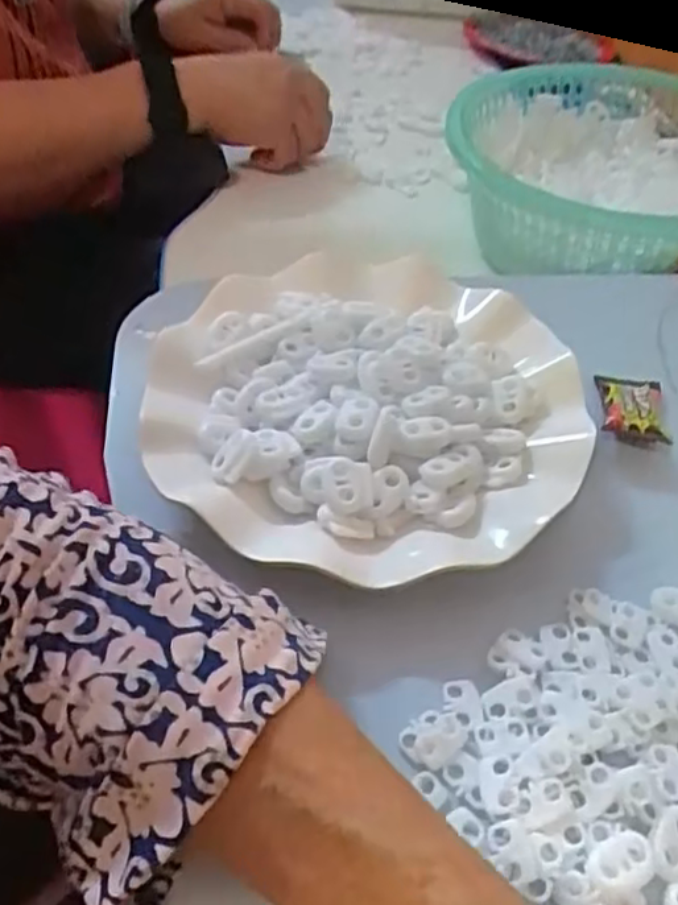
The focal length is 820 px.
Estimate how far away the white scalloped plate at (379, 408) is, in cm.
35.5
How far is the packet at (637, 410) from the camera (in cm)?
38.0
